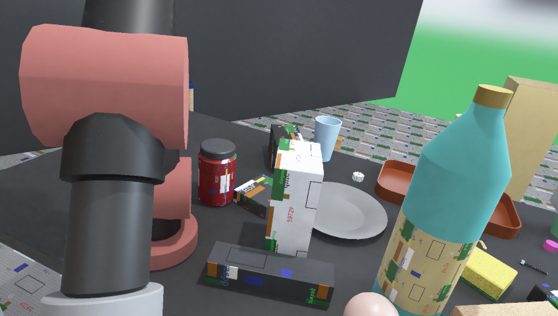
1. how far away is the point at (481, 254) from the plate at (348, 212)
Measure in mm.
~227 millimeters.
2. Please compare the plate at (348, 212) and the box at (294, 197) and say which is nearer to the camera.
The box.
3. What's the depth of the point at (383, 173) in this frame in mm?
~803 millimeters.
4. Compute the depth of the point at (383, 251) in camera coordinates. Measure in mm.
~549 millimeters.
